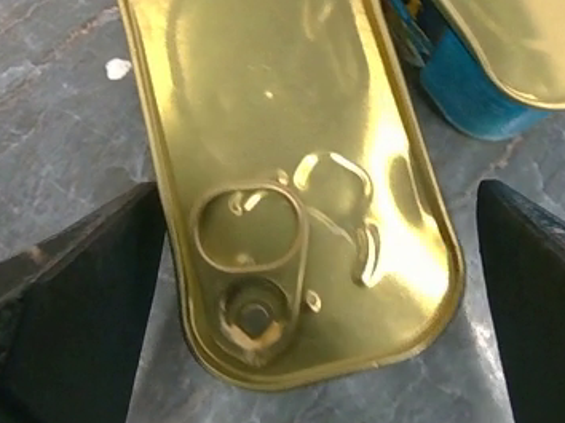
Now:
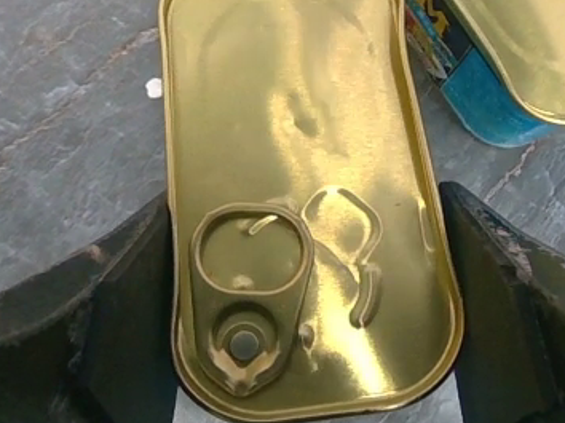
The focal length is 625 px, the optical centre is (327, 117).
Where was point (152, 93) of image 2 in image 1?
[112, 74]
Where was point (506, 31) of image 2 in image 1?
[484, 1]
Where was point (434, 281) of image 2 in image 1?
moved
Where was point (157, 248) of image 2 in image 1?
on the gripper
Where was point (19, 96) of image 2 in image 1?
out of view
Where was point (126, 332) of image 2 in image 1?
on the gripper
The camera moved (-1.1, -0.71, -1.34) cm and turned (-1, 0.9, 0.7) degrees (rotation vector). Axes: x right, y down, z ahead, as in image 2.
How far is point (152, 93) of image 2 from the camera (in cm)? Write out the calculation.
Same point in image 1: (112, 74)
Lens distortion: small
Corrected for the turn = (112, 74) rotated by (1, -0.9, -0.7) degrees = (100, 65)
Shift in x = 100 - 152 = -52 px
Pixels from centre = 100 - 327 = -227 px
Depth = (focal length · move right - pixels from centre · move ahead) / shift = (625 · (-1.1) - (-227) · (-1.34)) / (-52) = (-687.5 - 304.18) / (-52) = -991.68 / (-52) = 19.1 cm
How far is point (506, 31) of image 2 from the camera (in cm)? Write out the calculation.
Same point in image 1: (484, 1)
Lens distortion: small
Corrected for the turn = (484, 1) rotated by (1, -0.9, -0.7) degrees = (473, -12)
Shift in y = -12 - 31 = -43 px
Pixels from centre = -12 - 117 = -129 px
Depth = (focal length · move down - pixels from centre · move ahead) / shift = (625 · (-0.71) - (-129) · (-1.34)) / (-43) = (-443.75 - 172.86) / (-43) = -616.61 / (-43) = 14.3 cm
